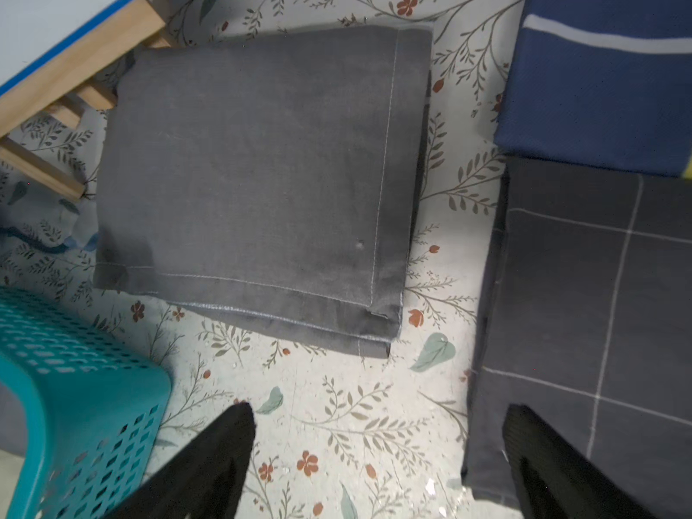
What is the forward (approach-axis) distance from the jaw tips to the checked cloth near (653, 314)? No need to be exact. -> 6 centimetres.
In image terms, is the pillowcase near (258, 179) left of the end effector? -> Yep.
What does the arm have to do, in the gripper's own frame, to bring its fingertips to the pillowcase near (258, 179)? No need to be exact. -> Left 8 centimetres, up 4 centimetres and forward 12 centimetres.
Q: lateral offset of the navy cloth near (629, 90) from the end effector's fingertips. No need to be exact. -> Right 14 centimetres.
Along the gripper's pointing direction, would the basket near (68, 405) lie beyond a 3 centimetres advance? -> Yep.
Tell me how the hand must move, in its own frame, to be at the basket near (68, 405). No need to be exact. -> Left 18 centimetres, down 6 centimetres and forward 5 centimetres.
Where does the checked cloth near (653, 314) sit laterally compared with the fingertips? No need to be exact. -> Right 14 centimetres.
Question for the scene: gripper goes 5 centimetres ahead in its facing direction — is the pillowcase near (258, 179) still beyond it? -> Yep.
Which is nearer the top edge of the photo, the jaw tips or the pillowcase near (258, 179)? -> The pillowcase near (258, 179).
